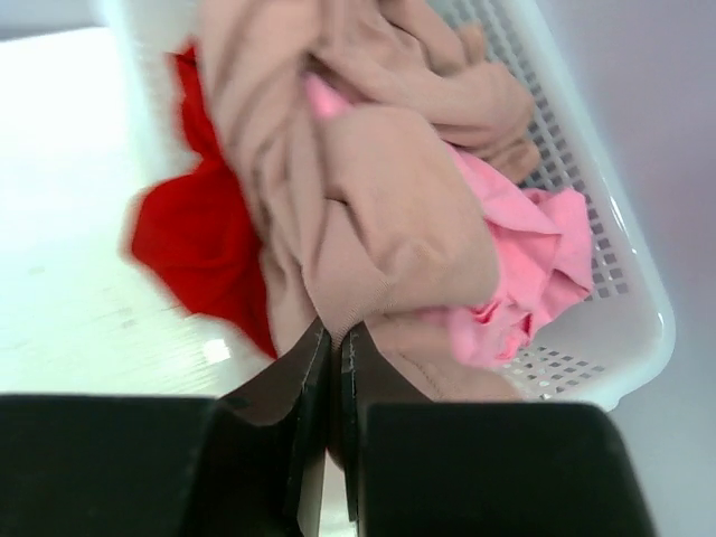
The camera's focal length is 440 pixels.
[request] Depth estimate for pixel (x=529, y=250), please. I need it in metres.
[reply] Its depth is about 0.274 m.
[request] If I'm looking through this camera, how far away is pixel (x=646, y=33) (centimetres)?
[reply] Around 24.1 cm.
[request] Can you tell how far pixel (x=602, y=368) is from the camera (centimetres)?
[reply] I'd say 27.3 cm.
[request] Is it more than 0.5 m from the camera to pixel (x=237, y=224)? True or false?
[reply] false
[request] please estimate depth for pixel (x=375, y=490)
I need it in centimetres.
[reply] Close to 3.1 cm.
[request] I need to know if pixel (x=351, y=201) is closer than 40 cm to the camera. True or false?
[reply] true
